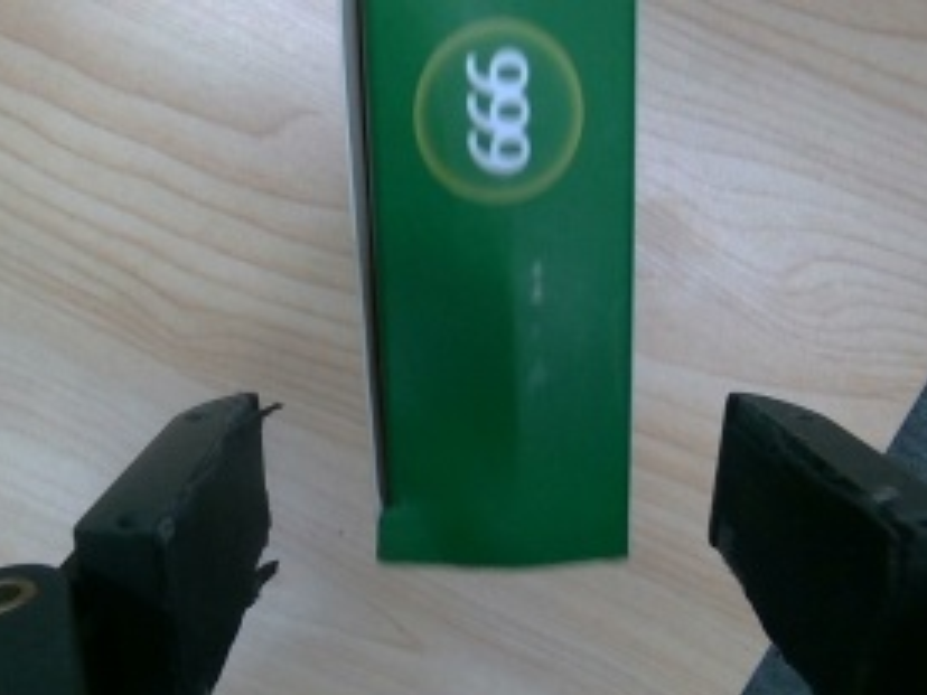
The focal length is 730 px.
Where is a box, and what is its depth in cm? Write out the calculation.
Position in the image: (488, 78)
Edges: (364, 282), (629, 282)
Apparent size = 629 − 364 = 265 px
True size ≈ 2.7 cm
Distance from the camera = focal length × true size ÷ apparent size = 730 × 2.7 ÷ 265 = 7.4 cm
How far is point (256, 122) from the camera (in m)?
0.206
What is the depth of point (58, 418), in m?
0.222
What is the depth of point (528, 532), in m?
0.077
